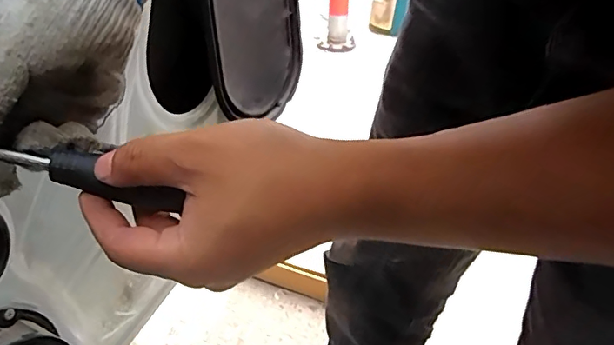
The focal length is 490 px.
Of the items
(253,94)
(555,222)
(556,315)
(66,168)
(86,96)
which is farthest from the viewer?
(253,94)

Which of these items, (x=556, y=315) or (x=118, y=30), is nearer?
(x=118, y=30)

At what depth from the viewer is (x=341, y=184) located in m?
0.21

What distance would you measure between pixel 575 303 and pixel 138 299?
1.395 ft

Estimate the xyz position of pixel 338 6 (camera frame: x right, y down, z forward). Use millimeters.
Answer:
(109, -670, 2172)

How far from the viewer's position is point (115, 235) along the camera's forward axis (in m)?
0.22

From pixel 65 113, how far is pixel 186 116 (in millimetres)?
319

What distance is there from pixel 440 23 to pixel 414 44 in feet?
0.11

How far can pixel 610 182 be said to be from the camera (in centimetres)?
21.7

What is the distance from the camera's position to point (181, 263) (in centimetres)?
20.8

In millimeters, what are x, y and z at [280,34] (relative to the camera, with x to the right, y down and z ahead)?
(-40, -176, 667)

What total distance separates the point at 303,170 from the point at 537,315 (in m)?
0.37

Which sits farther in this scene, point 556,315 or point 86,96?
point 556,315

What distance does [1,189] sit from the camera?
23.6 cm

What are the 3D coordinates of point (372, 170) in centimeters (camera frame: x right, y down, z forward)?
(2.6, 0.0, 21.4)

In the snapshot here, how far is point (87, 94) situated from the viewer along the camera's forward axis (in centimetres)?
28.0

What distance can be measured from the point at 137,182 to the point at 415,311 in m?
0.51

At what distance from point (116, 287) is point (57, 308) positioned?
0.10 meters

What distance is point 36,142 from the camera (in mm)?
242

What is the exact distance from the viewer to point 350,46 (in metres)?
2.23

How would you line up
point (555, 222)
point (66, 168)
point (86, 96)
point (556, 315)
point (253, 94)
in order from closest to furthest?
point (555, 222) < point (66, 168) < point (86, 96) < point (556, 315) < point (253, 94)

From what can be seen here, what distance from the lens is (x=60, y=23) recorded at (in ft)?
0.80

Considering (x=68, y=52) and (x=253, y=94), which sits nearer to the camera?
(x=68, y=52)
